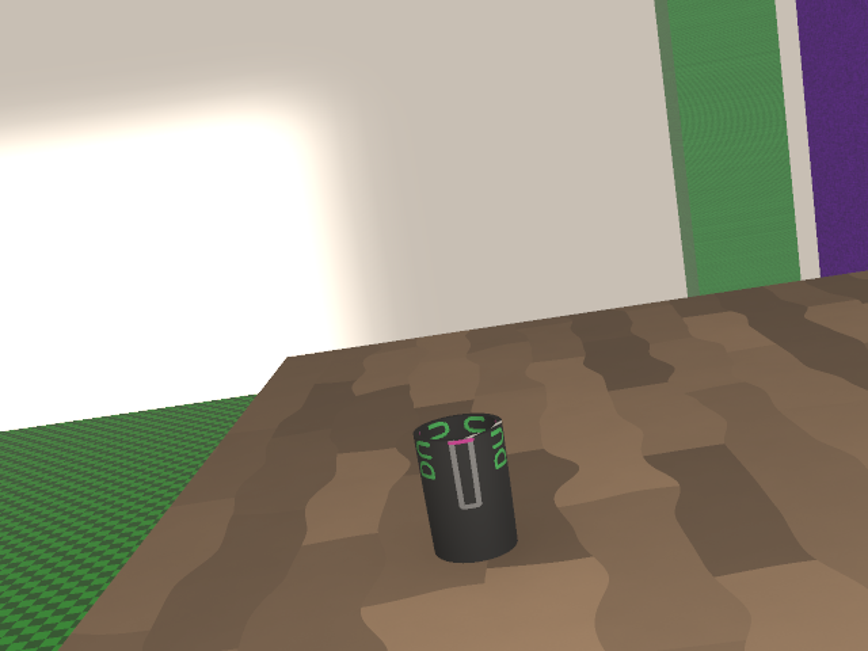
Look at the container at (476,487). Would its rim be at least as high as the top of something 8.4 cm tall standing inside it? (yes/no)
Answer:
No.
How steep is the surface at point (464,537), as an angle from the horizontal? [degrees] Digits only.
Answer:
89
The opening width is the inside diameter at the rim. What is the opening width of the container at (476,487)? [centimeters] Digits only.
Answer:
2.9
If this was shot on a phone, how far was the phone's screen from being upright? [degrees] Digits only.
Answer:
10
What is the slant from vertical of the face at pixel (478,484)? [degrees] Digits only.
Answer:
1
